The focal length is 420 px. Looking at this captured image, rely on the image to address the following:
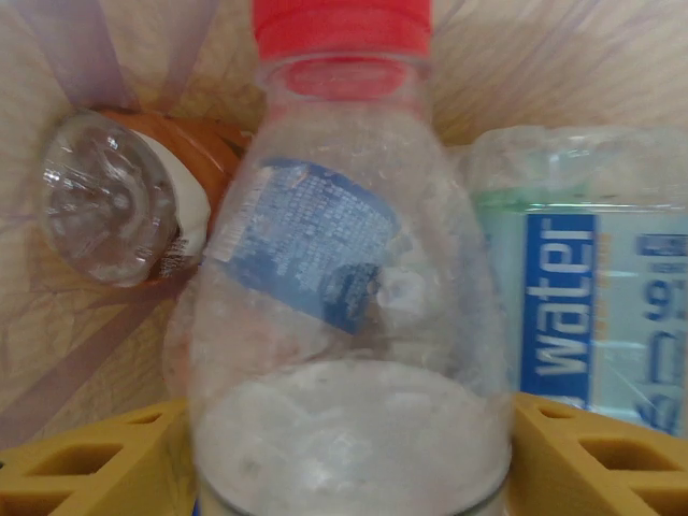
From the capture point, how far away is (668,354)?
9.8 centimetres

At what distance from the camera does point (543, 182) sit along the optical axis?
0.338ft

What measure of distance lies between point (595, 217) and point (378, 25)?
2.61 inches

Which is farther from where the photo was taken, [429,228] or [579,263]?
[579,263]

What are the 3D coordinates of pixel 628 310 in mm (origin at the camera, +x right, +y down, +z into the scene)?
(68, 12, 98)

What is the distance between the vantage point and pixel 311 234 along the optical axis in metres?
0.07

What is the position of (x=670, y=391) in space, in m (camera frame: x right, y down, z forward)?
(0.077, 0.031, 0.098)

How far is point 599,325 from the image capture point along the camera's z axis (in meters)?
0.10

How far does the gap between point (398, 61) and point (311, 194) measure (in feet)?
0.11

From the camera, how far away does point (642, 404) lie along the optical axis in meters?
0.10

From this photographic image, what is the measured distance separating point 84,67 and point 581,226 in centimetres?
14.2

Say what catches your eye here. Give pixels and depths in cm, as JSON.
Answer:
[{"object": "orange-labelled bottle", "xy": [118, 204], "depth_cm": 13.5}, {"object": "red cap", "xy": [343, 28], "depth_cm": 7.6}]

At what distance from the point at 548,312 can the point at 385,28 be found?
73 mm

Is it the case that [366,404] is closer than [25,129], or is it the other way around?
[366,404]

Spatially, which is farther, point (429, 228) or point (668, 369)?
point (668, 369)

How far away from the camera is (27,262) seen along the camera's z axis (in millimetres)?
135

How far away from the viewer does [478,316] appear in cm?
7.5

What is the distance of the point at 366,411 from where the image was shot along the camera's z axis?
61 mm
